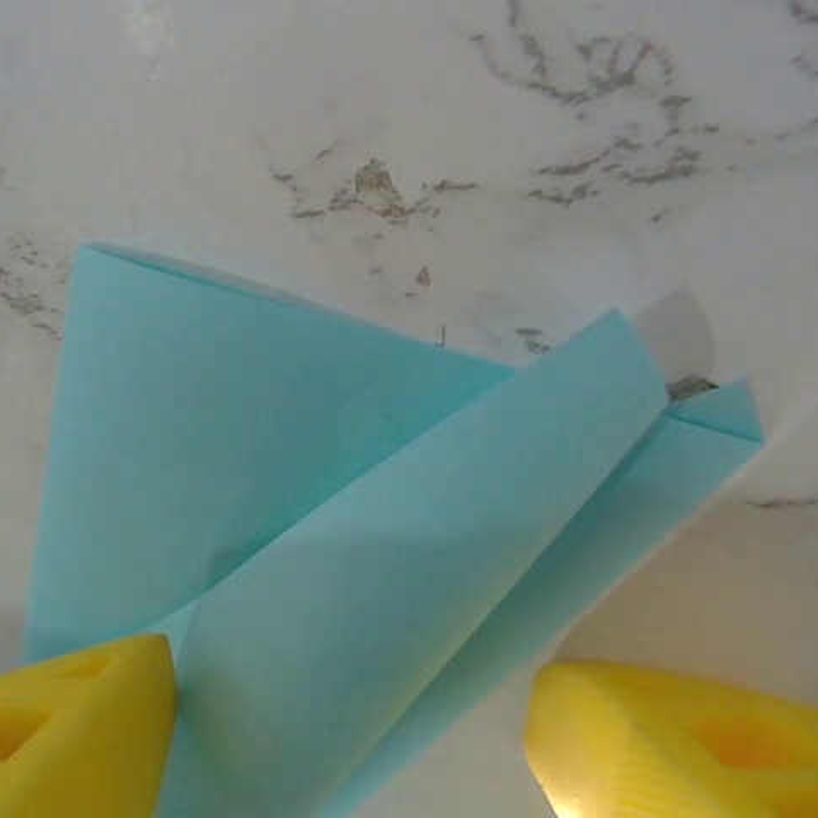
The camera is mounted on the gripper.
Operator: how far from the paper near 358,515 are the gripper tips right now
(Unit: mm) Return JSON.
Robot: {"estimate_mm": 28}
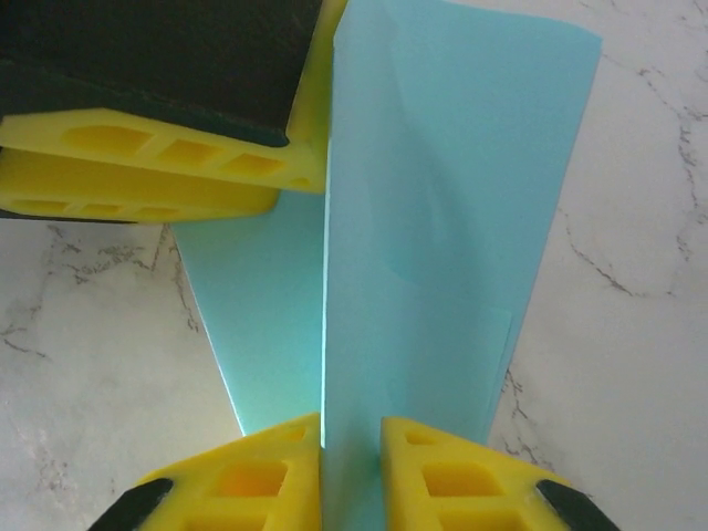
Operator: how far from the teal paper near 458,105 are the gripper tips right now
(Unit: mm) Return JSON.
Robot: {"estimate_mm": 94}
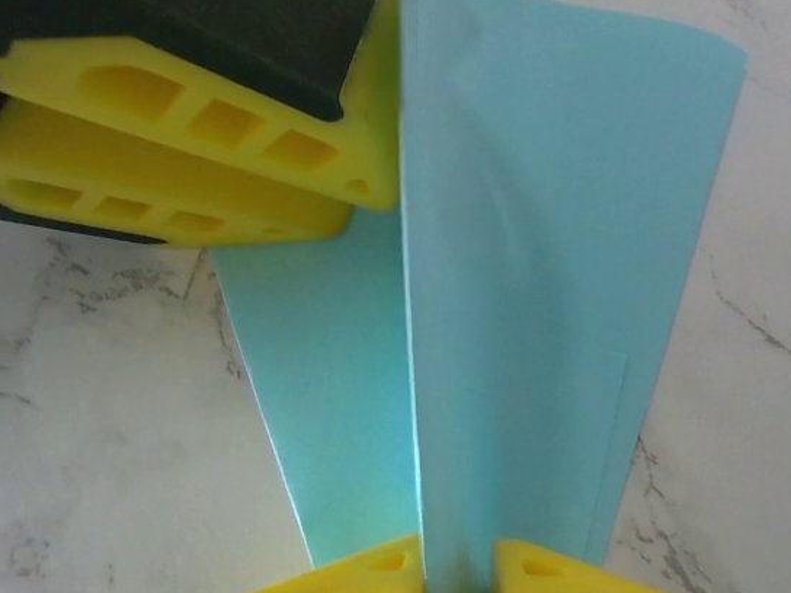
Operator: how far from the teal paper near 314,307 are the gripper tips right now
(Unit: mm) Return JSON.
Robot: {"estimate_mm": 57}
